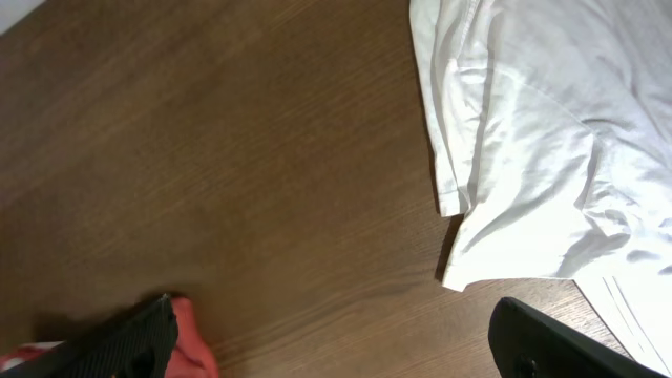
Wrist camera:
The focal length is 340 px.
<question>What's the left-right separation from the fingertips to the white cloth at pixel (544, 69) (millimeters)? Roughly is fine.</question>
<answer>176mm to the right</answer>
<question>Would moving the gripper 100mm in its pointing direction leave it still before the white cloth at pixel (544, 69)? Return a boolean.</question>
<answer>true</answer>
